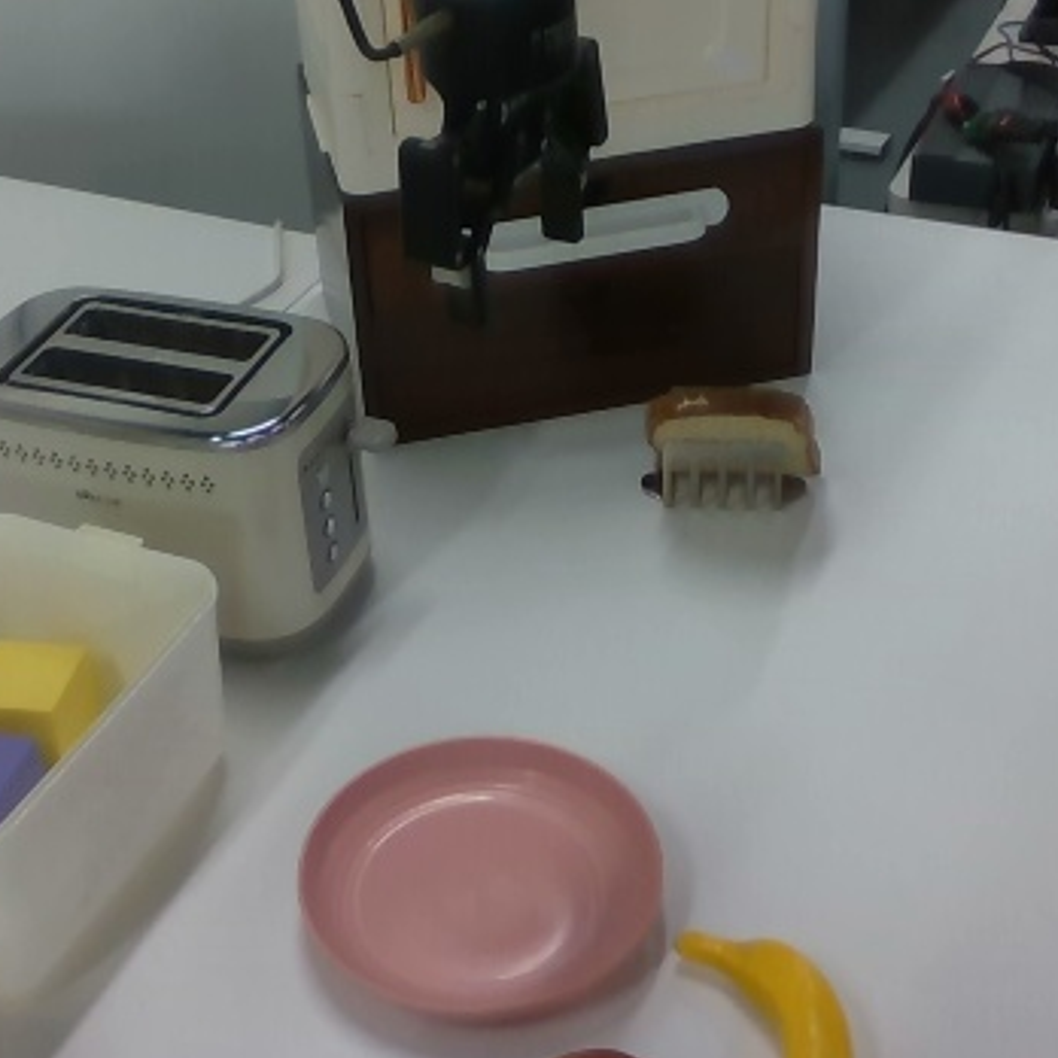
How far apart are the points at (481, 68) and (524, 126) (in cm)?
4.3
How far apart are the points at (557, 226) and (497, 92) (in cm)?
13.7
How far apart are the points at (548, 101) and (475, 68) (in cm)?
6.3
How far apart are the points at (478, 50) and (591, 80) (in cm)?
11.1
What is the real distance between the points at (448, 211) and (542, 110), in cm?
8.0
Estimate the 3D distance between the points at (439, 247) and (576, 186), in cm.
12.0
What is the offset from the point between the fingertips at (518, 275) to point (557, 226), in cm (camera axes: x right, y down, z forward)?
2.2, -2.7, 2.6
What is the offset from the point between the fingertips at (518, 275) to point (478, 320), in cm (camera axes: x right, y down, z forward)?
-2.2, 2.4, -3.8
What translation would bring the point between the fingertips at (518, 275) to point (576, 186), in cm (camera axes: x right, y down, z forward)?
3.0, -4.5, 0.6
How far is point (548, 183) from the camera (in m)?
0.949
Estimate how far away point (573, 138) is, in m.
0.911
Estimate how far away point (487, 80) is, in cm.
83.7
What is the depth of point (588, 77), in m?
0.919
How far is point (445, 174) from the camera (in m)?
0.833
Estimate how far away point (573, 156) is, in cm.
91.6
